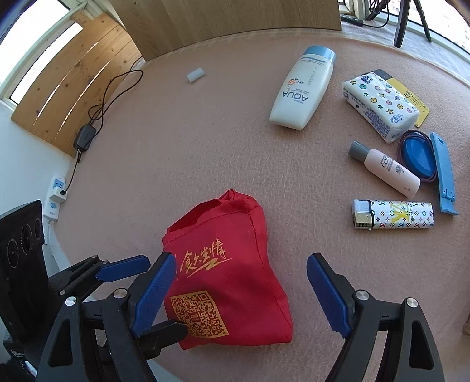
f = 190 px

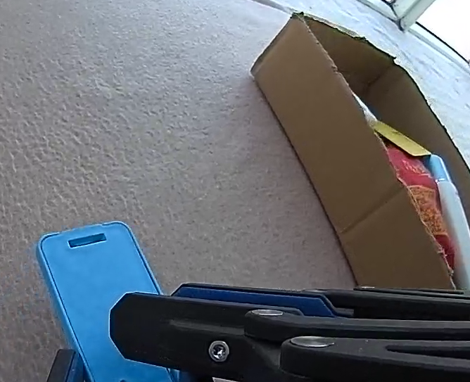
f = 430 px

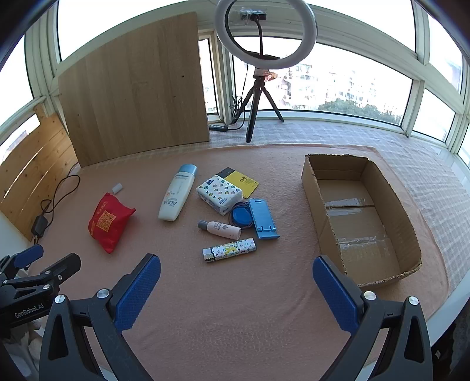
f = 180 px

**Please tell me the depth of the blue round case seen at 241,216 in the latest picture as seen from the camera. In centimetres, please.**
around 30.4 cm

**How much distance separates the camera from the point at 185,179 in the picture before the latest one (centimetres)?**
around 23.7 cm

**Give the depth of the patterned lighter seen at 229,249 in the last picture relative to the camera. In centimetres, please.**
around 26.8 cm

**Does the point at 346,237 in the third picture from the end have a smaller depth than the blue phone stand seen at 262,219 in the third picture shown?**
yes

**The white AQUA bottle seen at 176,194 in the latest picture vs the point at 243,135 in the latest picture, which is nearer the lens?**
the white AQUA bottle seen at 176,194 in the latest picture

